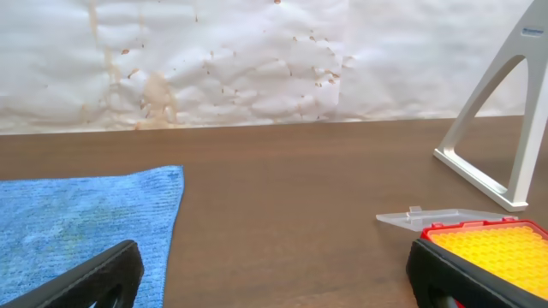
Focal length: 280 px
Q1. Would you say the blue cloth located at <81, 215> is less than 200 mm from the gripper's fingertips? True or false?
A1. False.

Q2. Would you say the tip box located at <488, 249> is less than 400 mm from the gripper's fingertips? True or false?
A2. True.

